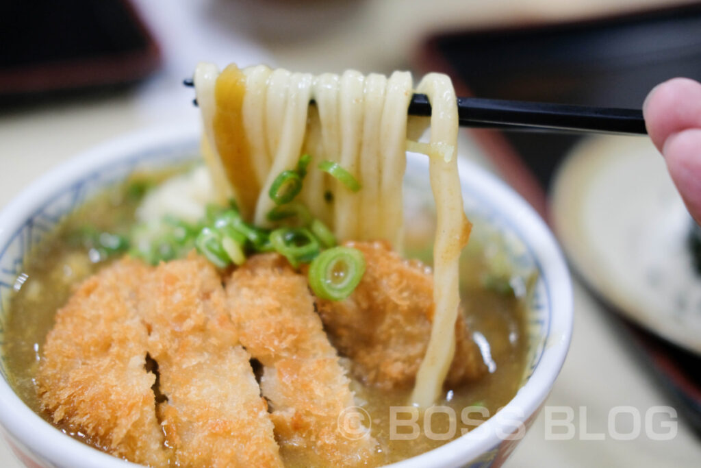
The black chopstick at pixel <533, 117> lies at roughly 22.5 cm from the camera.
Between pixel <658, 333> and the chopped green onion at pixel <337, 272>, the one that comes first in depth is the chopped green onion at pixel <337, 272>.
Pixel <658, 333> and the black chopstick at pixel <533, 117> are 11.0 cm apart.
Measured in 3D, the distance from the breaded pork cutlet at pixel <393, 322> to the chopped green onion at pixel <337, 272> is 2.4 cm.
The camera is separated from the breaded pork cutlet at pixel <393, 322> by 24.3 cm.
